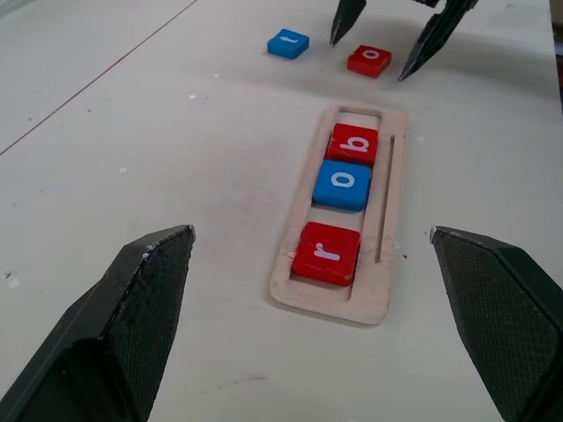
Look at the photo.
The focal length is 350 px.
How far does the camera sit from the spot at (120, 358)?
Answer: Roughly 2.4 inches.
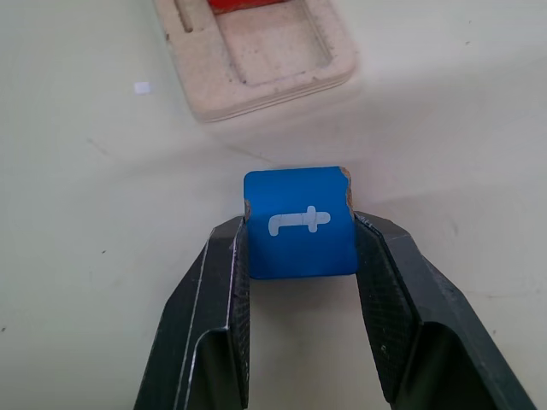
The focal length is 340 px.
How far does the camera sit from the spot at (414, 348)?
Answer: Roughly 2.4 inches.
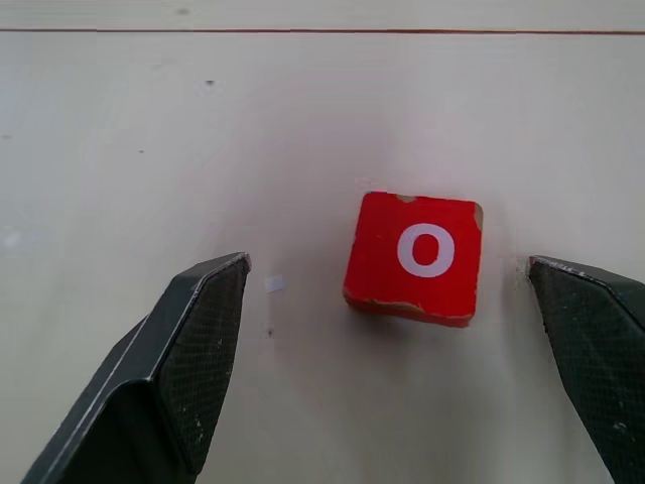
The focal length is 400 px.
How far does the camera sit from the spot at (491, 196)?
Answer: Roughly 4.5 inches.
